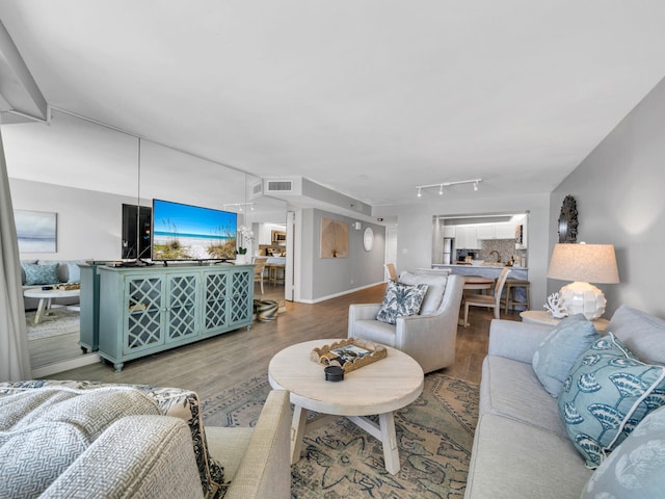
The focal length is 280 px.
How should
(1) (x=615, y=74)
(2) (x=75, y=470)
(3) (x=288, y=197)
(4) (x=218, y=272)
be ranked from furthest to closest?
1. (3) (x=288, y=197)
2. (4) (x=218, y=272)
3. (1) (x=615, y=74)
4. (2) (x=75, y=470)

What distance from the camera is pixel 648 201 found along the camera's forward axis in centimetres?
191

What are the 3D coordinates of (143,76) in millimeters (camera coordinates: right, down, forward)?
(-1300, -1193, 1907)

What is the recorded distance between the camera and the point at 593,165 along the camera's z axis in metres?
3.01

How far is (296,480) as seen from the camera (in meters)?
1.36

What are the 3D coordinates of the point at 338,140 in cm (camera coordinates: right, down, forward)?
(6, -117, 298)

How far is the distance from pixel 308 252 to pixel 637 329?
4992 mm

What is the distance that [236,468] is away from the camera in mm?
859

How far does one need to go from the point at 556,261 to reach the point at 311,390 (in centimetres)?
216

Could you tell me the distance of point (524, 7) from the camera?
4.37ft

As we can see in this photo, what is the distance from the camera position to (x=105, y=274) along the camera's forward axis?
8.60 ft

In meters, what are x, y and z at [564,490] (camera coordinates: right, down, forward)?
(0.69, 0.71, 0.82)

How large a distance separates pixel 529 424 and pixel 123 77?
3075 millimetres

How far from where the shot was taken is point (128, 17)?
4.68 feet

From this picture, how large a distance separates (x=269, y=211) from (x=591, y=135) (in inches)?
168

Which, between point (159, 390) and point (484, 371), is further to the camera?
point (484, 371)

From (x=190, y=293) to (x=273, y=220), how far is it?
91.1 inches

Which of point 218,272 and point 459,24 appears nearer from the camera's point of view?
point 459,24

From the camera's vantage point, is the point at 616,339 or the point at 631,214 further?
the point at 631,214

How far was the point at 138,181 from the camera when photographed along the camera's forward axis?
296 cm

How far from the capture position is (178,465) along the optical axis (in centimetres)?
43

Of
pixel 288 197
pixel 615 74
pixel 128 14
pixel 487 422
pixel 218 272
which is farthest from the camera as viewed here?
pixel 288 197

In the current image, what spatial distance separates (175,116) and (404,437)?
10.1 ft
